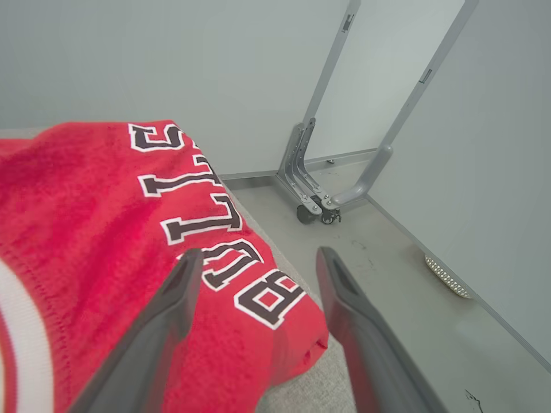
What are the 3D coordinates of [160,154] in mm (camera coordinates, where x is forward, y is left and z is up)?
(167, 69, 31)

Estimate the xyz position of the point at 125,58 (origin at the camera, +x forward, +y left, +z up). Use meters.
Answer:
(0.519, 0.277, 0.272)

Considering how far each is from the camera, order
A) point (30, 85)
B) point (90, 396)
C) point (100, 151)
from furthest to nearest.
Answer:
point (30, 85), point (100, 151), point (90, 396)

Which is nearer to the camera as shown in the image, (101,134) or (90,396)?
(90,396)

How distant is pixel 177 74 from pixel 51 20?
0.22 meters

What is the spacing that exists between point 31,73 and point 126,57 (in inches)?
6.21

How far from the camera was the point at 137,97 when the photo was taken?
1.884 ft

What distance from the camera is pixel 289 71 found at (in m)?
0.74

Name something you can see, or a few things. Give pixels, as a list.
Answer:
- floor (404, 298)

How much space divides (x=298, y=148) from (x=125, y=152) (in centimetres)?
76.1

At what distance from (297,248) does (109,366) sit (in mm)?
727

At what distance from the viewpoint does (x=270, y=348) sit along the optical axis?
12.7 centimetres

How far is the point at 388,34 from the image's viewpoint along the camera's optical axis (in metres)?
0.86

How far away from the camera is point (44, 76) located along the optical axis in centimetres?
46.4

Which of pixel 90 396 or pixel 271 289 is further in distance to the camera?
pixel 271 289

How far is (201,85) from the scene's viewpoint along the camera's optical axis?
633 mm

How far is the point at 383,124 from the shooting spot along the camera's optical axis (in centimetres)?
117.0

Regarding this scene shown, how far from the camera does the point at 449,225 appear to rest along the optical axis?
734 mm
